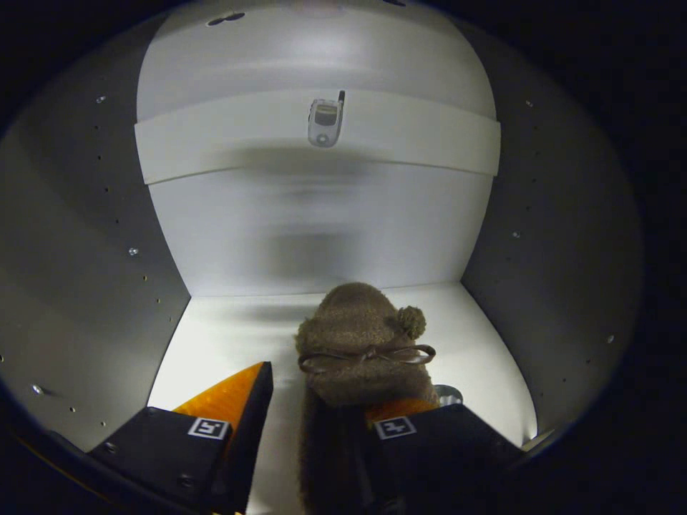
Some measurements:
Give me the depth of pixel x=494, y=327.
Answer: 0.207 m
I need to know which of the cabinet floor near x=224, y=337 and the white shelf near x=188, y=149 is farther from the camera.
Answer: the cabinet floor
what depth is pixel x=348, y=153 at
Answer: 0.167 m
What's the depth to pixel x=413, y=122?
Answer: 0.157 m
How far away from the viewer does the white shoe cabinet near x=303, y=236 sit?
Answer: 0.206 m
What's the distance from my viewpoint to pixel x=190, y=197?
Answer: 0.163 m
